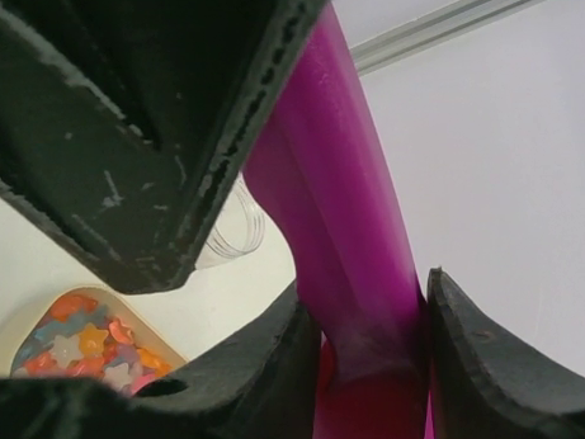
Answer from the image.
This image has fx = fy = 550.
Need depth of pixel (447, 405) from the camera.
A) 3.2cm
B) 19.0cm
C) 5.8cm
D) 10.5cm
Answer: D
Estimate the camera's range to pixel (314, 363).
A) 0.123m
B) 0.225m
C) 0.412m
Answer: A
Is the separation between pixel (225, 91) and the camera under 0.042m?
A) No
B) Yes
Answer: A
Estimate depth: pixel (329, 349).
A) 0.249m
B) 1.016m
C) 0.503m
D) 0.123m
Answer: D
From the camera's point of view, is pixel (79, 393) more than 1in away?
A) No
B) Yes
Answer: B
